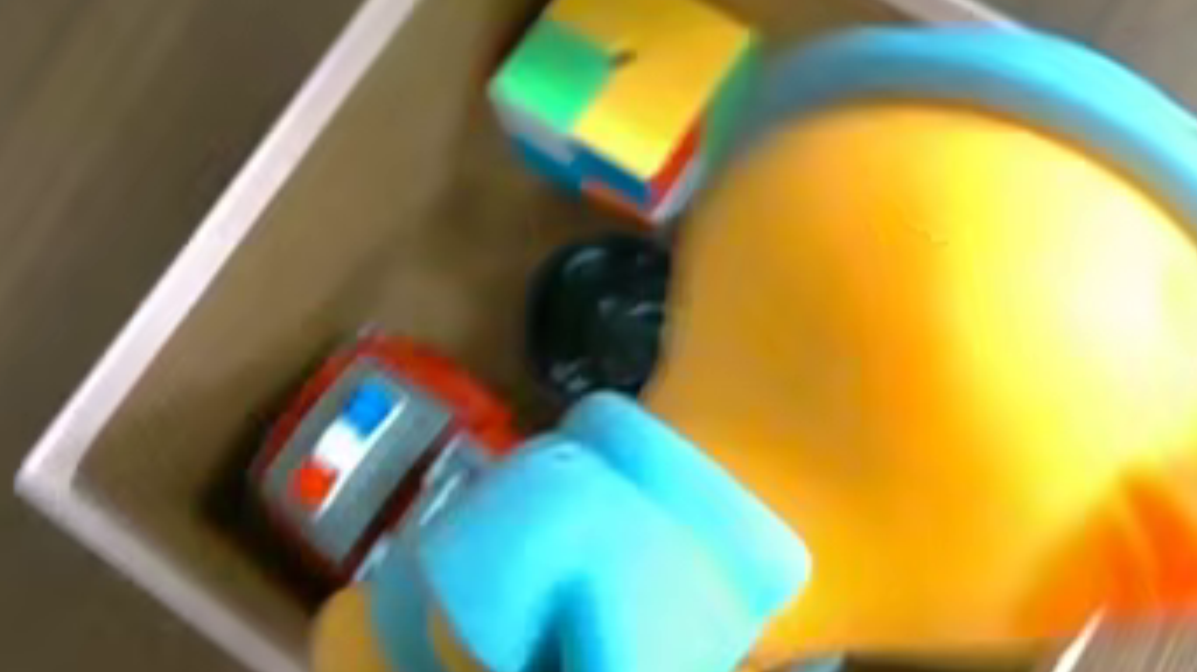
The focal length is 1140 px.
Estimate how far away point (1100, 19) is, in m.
0.340
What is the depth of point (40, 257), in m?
0.355
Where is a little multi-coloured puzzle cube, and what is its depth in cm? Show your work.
Position in the image: (631, 54)
Endpoints: (528, 32), (700, 131)
Apparent size = sqrt((700 - 528)^2 + (131 - 32)^2) = 198 px
Physical size: about 5.3 cm
Depth = focal length * physical size / apparent size = 1140 * 5.3 / 198 = 30.5 cm
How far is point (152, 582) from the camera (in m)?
0.228
